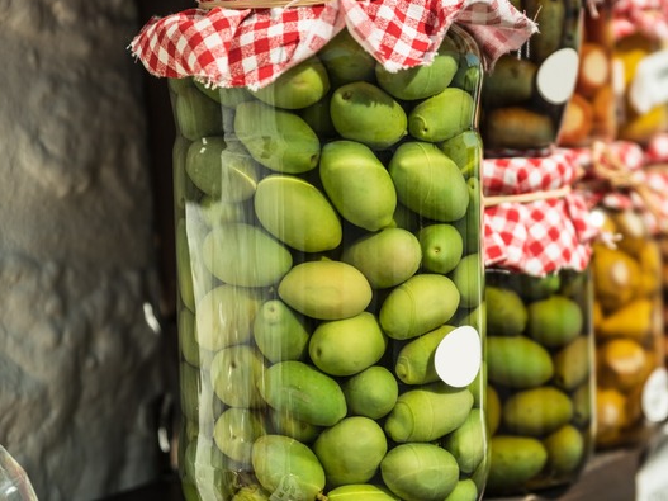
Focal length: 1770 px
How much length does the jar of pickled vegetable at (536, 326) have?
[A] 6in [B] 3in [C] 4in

A

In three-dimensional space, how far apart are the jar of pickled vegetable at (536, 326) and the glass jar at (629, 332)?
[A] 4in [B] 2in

A

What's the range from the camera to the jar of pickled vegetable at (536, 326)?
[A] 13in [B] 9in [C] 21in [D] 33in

D

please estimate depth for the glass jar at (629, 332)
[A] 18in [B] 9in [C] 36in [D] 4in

C

